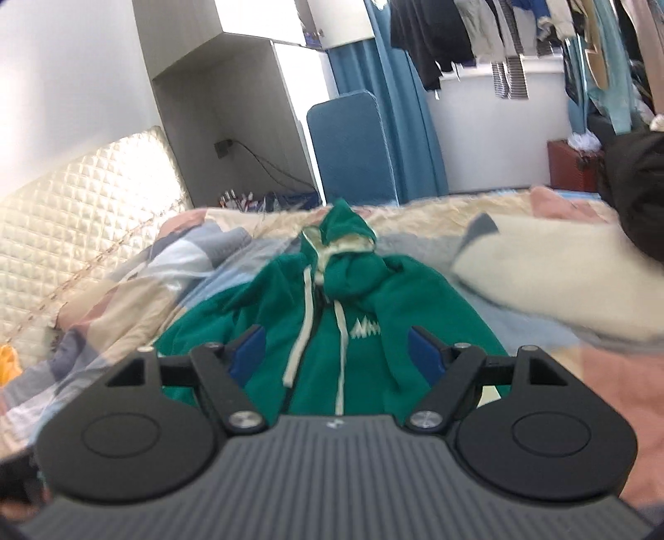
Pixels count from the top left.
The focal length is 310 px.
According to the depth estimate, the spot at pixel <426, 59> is 41.6 inches from the camera.
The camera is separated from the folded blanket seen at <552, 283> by 13.9 inches.
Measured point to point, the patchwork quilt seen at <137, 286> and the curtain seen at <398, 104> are 80.1 inches apart.
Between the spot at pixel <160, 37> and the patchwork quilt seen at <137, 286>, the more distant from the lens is the spot at pixel <160, 37>.
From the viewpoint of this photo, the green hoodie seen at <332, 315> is 18.4 inches away.
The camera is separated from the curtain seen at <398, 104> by 78.6 inches.
